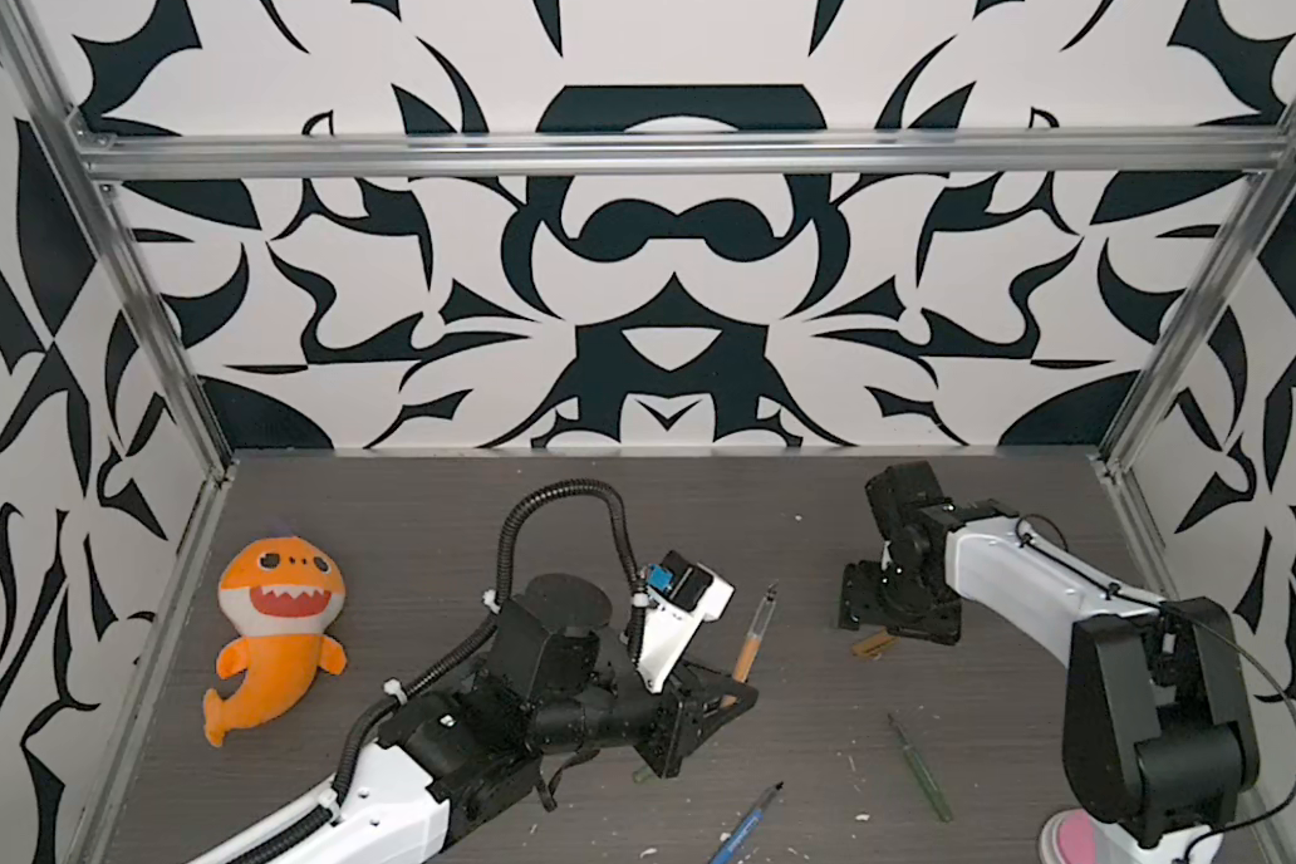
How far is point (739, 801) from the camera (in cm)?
93.3
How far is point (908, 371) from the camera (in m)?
1.203
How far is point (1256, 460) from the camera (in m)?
1.030
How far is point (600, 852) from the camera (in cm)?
90.4
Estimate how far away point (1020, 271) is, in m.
1.101
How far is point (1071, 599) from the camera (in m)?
0.625
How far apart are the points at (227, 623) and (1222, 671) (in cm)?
89.5
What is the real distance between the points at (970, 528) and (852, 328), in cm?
47.7
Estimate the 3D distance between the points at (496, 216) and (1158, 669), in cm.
78.1
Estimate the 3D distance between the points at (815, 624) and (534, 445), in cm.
46.5
